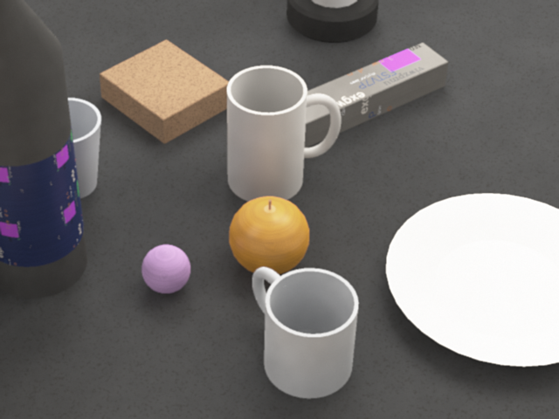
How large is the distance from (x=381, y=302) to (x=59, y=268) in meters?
0.28

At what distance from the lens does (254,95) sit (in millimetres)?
1167

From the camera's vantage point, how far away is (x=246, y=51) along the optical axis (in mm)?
1352

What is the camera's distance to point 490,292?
108.8 centimetres

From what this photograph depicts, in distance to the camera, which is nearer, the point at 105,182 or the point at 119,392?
the point at 119,392

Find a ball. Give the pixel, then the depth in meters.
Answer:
[166,269], 1.055 meters

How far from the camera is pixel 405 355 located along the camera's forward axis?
1.04 meters

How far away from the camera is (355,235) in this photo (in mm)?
1143

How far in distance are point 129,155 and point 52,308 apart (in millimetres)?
212

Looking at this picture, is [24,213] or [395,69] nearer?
[24,213]

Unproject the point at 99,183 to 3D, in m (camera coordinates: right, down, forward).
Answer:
(-0.176, -0.025, 1.187)

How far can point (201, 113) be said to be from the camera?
124.9 cm

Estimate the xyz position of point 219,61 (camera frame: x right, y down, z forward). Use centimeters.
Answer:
(-6.6, -16.2, 133.7)

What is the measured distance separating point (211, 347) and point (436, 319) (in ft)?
0.64

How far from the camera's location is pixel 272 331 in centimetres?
97.0

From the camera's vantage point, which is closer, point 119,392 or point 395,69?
point 119,392

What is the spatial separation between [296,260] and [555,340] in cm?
23.4

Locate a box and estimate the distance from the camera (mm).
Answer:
(376, 90), 1251 mm

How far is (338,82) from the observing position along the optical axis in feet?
4.13
